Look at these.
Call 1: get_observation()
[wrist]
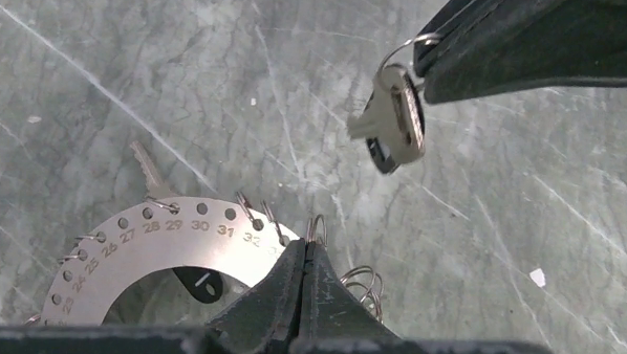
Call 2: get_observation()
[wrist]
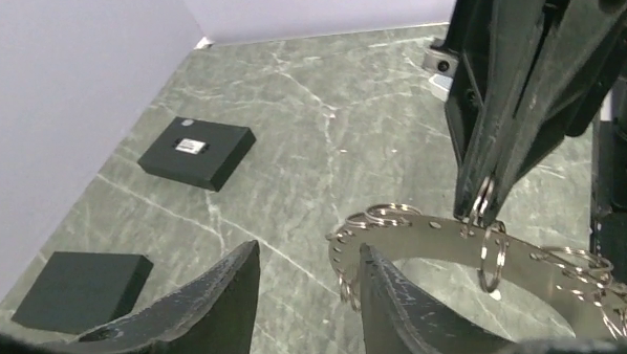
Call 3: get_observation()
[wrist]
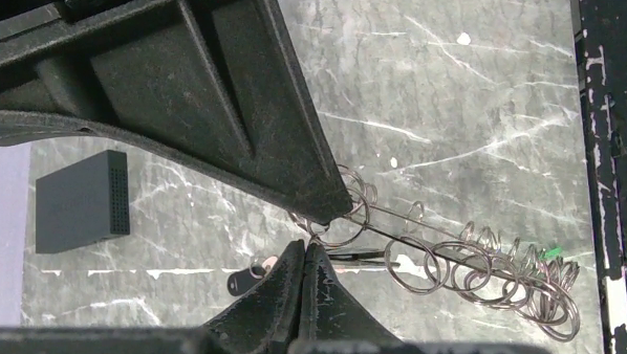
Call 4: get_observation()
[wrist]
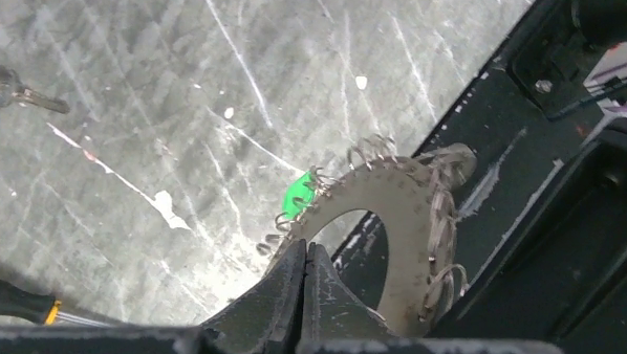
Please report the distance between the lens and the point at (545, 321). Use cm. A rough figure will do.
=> 11
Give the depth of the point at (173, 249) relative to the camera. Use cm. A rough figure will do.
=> 33
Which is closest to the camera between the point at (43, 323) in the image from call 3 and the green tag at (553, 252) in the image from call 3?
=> green tag at (553, 252) in the image from call 3
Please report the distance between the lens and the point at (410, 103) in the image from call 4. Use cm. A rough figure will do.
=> 37
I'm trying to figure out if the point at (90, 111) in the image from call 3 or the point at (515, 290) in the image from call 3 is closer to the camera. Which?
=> point at (90, 111) in the image from call 3
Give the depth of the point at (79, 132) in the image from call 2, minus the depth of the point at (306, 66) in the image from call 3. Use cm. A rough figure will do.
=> 31
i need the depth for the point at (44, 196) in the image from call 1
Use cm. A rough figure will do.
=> 22
